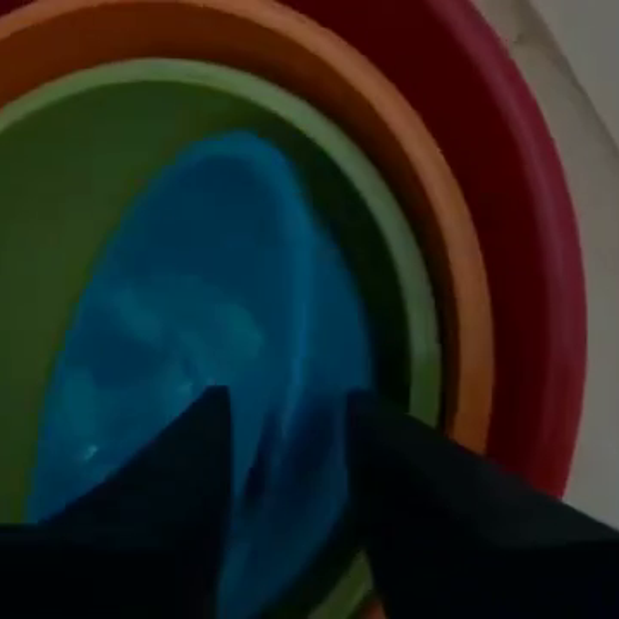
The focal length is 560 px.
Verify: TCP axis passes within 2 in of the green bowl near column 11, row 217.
No

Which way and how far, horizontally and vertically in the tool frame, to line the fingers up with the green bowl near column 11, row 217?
Left by 8.3 cm, then up by 2.1 cm

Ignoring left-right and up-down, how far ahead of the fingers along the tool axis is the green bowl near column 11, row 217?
8.2 cm

